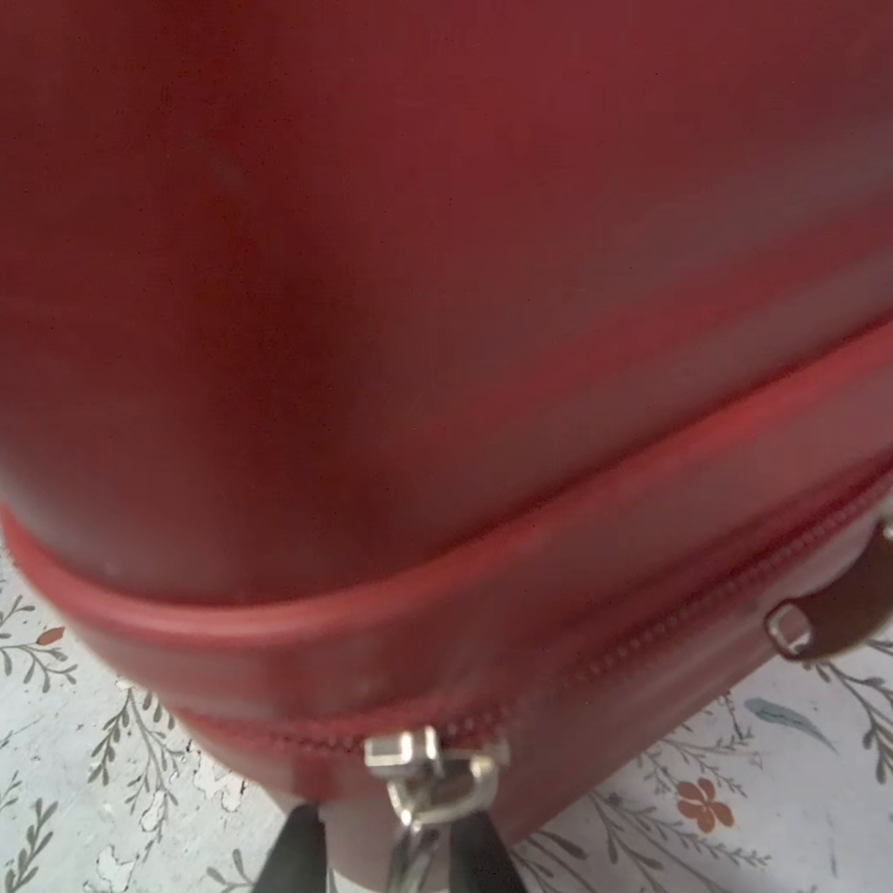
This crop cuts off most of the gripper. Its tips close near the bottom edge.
Prompt: Is the separation between the suitcase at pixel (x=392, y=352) and the tool tip below 4 centimeters? (yes/no)
Response: No

